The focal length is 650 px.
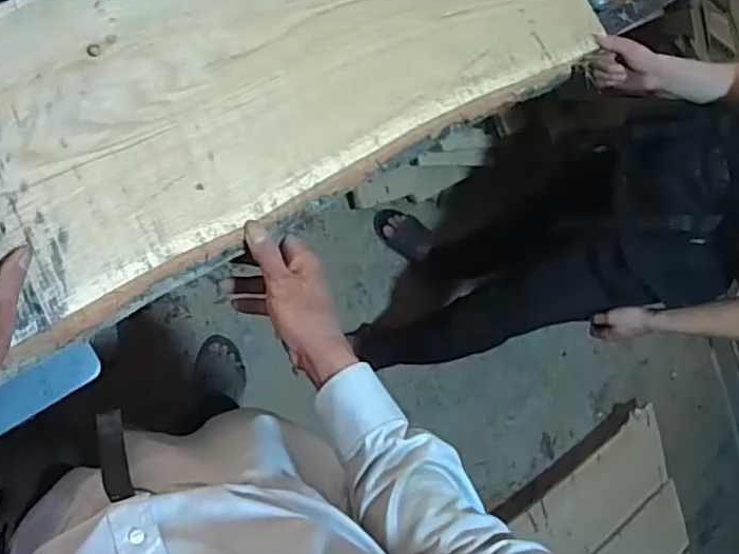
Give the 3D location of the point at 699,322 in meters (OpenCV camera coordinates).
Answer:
(0.513, 0.067, 0.899)

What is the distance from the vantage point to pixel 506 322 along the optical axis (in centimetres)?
118.6

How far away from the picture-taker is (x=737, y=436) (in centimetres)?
225.8

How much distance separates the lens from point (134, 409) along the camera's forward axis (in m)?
1.346

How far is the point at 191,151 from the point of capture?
0.580m

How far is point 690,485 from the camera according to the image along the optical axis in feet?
7.441

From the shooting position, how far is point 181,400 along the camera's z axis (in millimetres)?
1417

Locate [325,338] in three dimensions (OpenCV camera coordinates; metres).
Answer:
(-0.038, 0.053, 0.556)

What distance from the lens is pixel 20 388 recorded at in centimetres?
52.7

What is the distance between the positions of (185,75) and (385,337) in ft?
3.435

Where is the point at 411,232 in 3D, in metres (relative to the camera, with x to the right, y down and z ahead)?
(0.109, -0.113, 1.673)

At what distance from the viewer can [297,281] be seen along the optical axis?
1.863ft

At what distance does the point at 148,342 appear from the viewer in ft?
4.616
